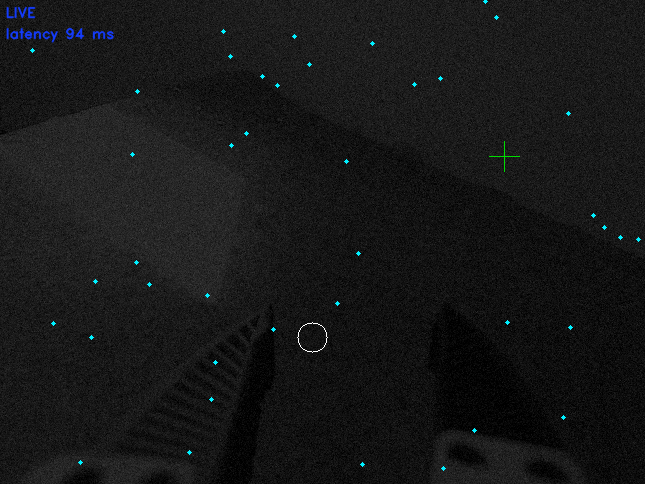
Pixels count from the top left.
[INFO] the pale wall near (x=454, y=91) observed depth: 18.3 inches
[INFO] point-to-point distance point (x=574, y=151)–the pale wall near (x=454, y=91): 5.1 inches
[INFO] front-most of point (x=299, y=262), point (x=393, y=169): point (x=299, y=262)
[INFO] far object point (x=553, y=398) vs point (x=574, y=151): point (x=574, y=151)
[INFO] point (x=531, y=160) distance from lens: 18.2 inches
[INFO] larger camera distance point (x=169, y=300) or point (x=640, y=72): point (x=640, y=72)
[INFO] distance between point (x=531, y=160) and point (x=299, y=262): 10.9 inches
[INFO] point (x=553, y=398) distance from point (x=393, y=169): 10.3 inches
